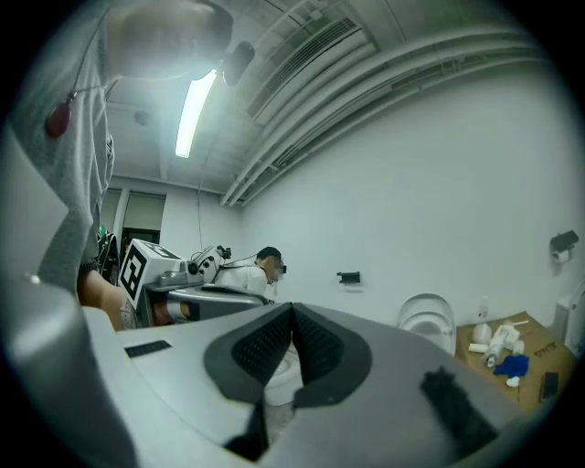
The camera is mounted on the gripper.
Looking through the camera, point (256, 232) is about 243.8 cm away.
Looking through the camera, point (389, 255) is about 91.4 cm away.
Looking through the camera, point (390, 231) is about 92.7 cm away.
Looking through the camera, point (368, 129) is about 107.5 cm away.
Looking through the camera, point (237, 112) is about 128.0 cm away.
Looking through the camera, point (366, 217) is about 107.6 cm away.
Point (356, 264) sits 110.4 cm from the camera.
